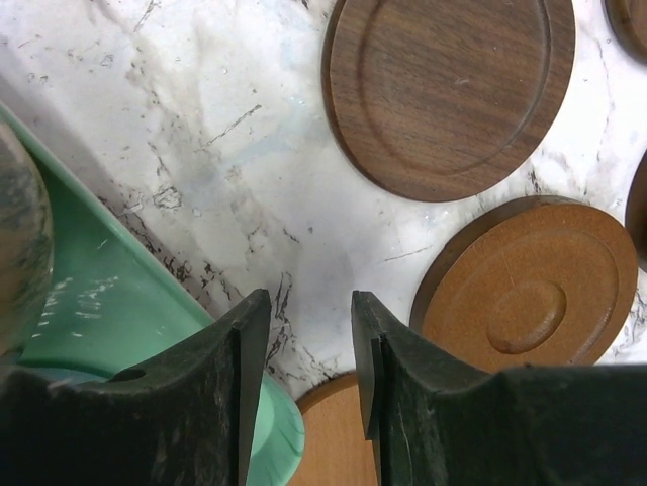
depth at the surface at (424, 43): 126 millimetres
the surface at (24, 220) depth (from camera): 83 millimetres
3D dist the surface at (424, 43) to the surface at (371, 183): 49 millimetres
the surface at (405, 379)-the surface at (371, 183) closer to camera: the surface at (405, 379)
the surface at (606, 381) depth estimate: 34 millimetres
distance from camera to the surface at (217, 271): 149 millimetres
